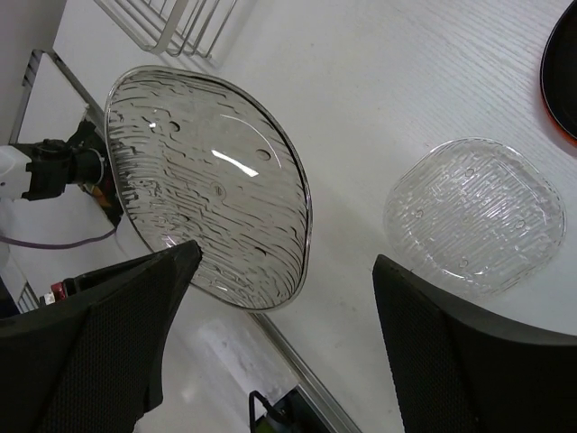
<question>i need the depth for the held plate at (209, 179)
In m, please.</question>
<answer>0.214 m</answer>
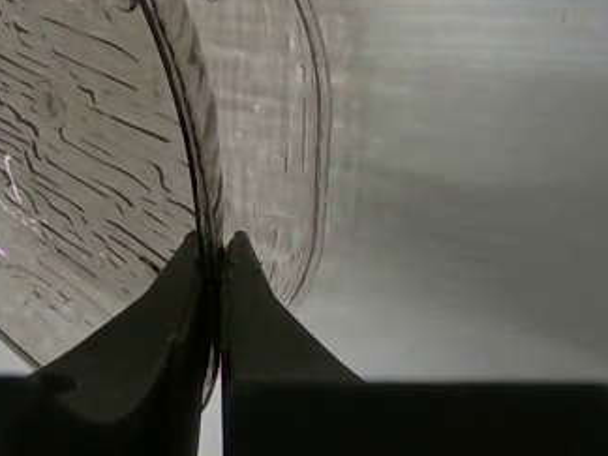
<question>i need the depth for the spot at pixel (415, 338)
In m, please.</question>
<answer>0.195 m</answer>
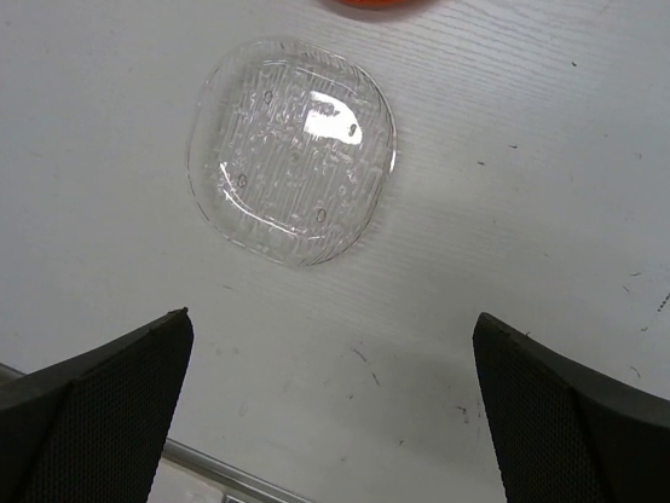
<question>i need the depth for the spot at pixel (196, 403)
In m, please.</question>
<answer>0.402 m</answer>
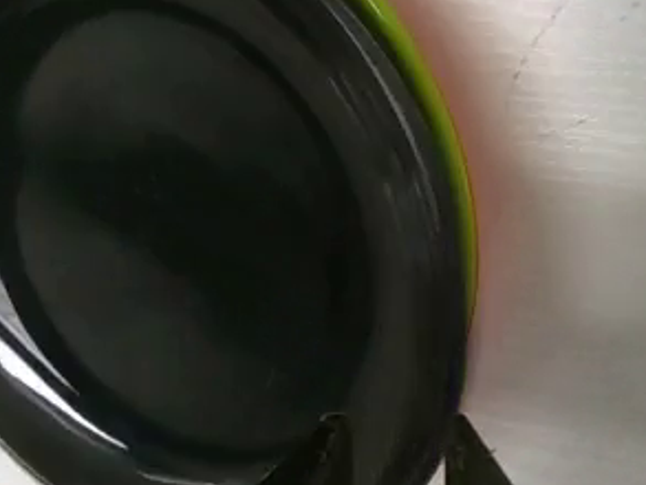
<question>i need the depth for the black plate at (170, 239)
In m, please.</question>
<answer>0.198 m</answer>
